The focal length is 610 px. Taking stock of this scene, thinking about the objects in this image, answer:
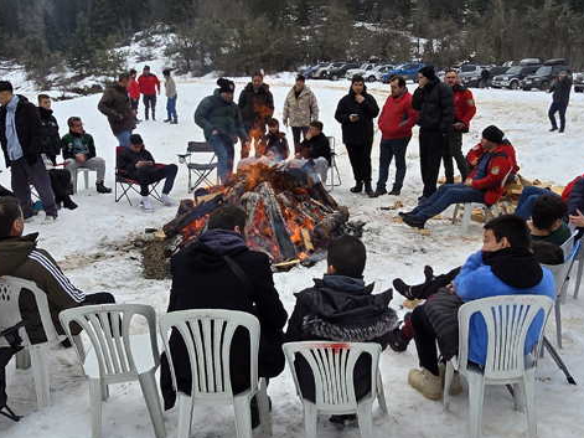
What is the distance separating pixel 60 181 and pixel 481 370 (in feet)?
23.8

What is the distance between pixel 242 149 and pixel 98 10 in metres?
67.6

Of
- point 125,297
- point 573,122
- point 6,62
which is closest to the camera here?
point 125,297

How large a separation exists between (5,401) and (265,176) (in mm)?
4261

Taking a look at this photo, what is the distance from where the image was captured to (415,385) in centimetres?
393

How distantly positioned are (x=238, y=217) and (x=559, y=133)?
509 inches

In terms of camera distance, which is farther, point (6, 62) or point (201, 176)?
point (6, 62)

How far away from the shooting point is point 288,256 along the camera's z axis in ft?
22.1

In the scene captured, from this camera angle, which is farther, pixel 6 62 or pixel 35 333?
pixel 6 62

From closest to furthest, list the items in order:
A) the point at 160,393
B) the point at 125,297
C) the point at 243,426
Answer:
the point at 243,426, the point at 160,393, the point at 125,297

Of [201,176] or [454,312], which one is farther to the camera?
[201,176]

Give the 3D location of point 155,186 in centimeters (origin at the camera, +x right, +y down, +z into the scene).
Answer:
(-232, -55, 1070)

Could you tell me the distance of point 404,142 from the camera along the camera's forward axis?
9216 millimetres

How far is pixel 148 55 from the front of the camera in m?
64.1

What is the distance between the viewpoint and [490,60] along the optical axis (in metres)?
45.0

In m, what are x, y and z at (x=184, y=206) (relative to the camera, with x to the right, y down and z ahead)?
(-1.31, -0.15, 7.63)

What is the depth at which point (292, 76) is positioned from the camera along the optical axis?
4631 centimetres

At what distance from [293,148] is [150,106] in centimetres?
876

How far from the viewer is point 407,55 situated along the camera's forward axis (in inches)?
1988

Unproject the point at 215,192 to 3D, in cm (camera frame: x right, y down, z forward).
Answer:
(-92, -31, 756)

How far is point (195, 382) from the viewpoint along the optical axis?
10.1 feet

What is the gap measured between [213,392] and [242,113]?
7546 mm

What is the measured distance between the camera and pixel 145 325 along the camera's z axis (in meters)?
5.33
